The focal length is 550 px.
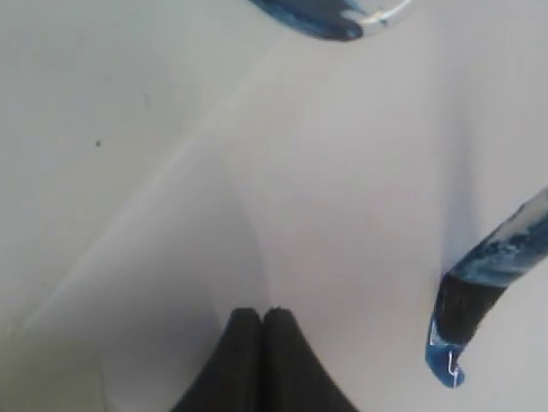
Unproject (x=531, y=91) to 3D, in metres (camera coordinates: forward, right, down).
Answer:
(0.187, 0.084, -0.038)

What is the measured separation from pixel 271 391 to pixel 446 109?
104 millimetres

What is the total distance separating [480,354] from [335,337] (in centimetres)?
6.3

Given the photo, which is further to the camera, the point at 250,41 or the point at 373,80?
the point at 373,80

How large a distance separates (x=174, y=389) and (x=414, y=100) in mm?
96

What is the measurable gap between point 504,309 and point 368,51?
96mm

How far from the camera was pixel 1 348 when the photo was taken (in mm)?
90

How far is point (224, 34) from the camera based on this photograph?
0.114 m

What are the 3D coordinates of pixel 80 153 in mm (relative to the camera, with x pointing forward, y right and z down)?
(97, -34, -9)

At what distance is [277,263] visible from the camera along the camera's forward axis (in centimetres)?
12.4

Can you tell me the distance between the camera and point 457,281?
0.158 metres

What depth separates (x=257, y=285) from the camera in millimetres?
121

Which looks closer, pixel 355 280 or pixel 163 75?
pixel 163 75

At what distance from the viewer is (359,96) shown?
0.138 metres

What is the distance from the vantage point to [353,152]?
0.450 feet

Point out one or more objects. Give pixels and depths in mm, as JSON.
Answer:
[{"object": "small wet blue dab", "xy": [448, 374], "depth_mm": 164}]

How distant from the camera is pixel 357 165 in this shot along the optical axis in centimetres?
13.8

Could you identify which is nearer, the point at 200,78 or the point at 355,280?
the point at 200,78
